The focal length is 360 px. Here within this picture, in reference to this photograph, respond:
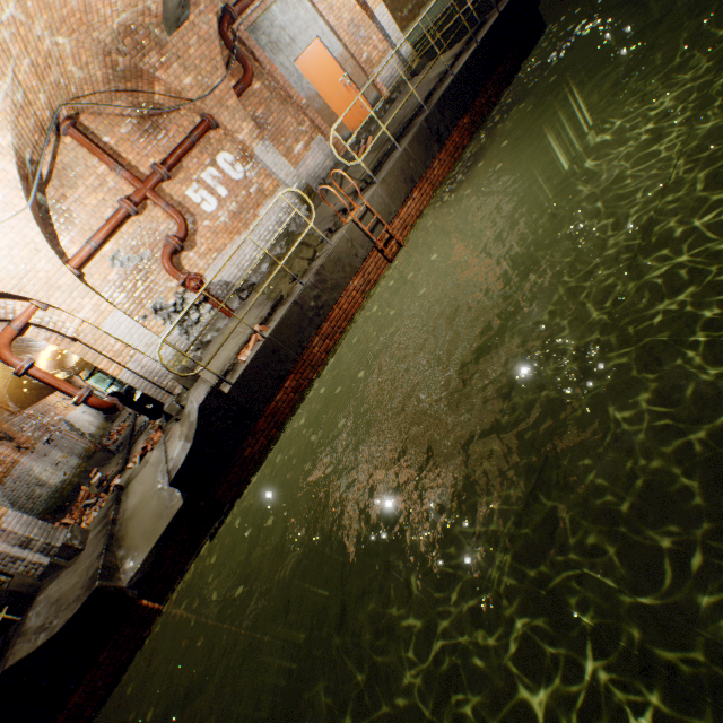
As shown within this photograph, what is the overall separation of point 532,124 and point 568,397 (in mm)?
7583

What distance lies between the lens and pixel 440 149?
8.18 metres

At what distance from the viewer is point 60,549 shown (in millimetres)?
6957

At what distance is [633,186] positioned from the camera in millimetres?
9367

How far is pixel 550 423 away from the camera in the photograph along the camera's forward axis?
7.22m

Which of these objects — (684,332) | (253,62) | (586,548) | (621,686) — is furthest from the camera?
(253,62)

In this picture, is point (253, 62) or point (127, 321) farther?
point (253, 62)

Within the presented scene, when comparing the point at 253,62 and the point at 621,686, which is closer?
the point at 621,686

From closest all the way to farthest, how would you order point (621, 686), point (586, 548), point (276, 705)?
point (621, 686), point (586, 548), point (276, 705)

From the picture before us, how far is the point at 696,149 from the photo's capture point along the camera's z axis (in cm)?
880

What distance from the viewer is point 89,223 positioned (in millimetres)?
6957

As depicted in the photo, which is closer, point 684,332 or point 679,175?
point 684,332

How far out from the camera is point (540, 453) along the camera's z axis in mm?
7008

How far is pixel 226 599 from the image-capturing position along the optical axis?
6609 millimetres

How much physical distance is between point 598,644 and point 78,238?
1079 cm

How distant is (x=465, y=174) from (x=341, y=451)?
7095mm

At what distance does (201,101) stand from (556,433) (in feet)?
32.1

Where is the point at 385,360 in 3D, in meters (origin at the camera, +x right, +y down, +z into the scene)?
(0.53, -0.01, 7.84)

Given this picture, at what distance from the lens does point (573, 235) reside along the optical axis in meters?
9.53

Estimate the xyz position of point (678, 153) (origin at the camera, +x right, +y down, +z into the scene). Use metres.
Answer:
(7.92, -5.21, 9.03)

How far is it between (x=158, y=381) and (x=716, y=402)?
10041 millimetres

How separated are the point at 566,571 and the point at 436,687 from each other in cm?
287

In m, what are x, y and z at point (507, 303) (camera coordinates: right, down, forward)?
(3.80, -1.51, 9.39)
